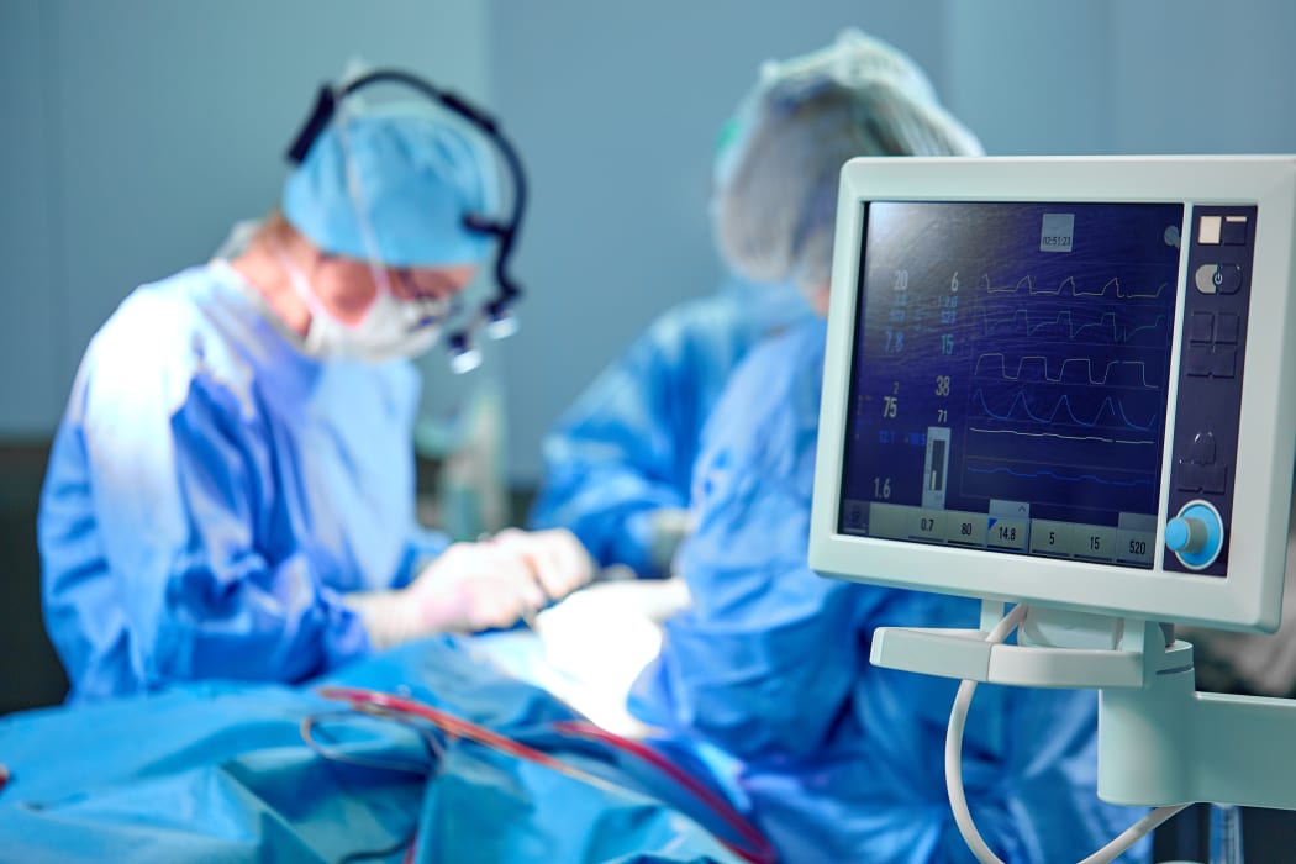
Give me the depth of the eyeglasses seen at (452,310).
Answer: 5.7 feet
Estimate the camera's range to the surgical cap seen at (815,152).
Answer: 5.1 feet
I want to know how far pixel (306,636) is from the camera.
Answer: 5.2 feet
